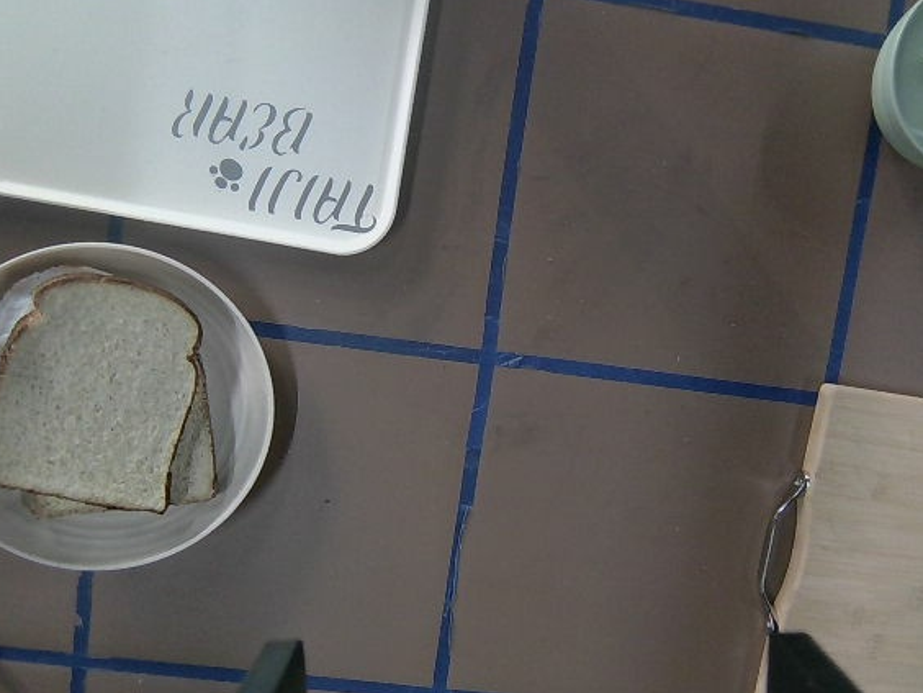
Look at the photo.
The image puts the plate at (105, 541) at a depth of 49cm.
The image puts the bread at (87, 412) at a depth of 46cm.
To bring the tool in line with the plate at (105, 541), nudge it left.
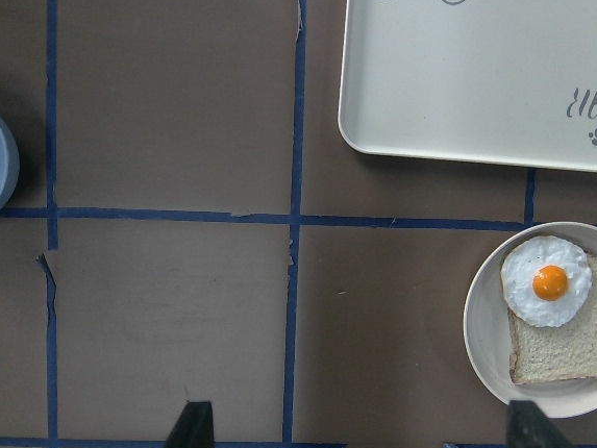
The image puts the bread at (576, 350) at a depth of 49cm.
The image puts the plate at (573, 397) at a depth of 50cm.
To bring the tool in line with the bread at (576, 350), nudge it right.
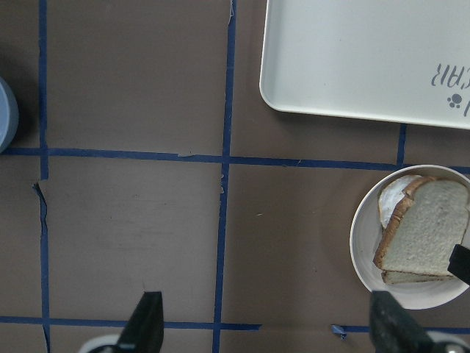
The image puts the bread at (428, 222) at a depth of 46cm.
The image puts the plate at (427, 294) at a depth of 48cm.
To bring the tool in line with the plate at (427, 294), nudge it right.
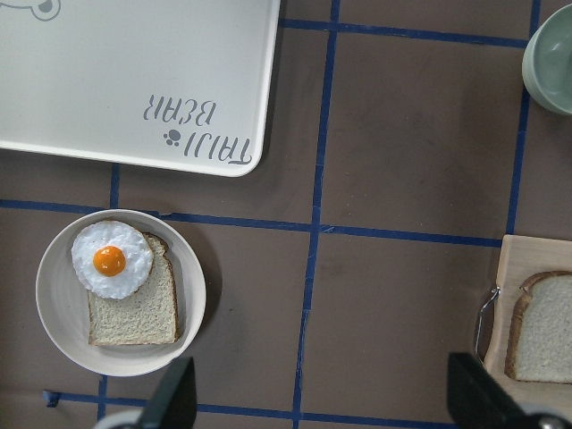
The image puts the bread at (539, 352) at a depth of 49cm.
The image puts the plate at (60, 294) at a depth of 50cm.
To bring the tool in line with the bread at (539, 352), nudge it right.
